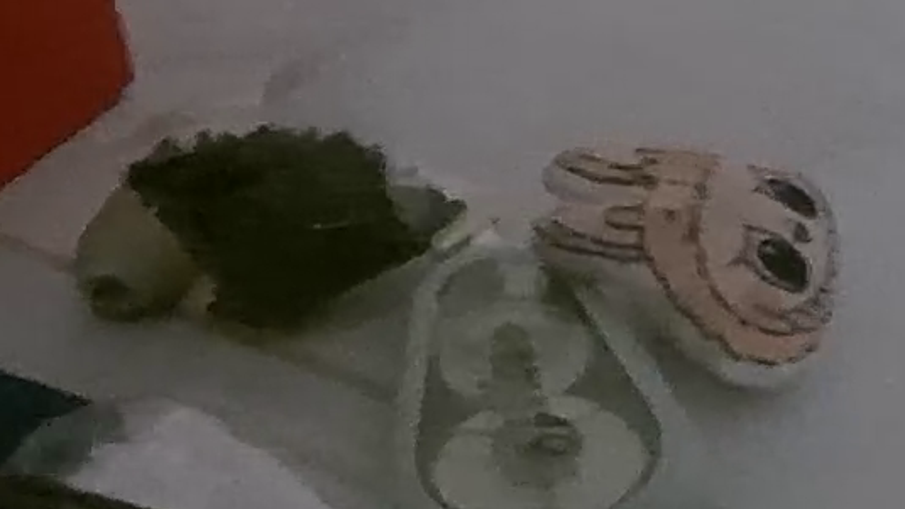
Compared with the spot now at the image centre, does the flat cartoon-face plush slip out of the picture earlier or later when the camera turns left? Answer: earlier
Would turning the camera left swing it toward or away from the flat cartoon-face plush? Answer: away from
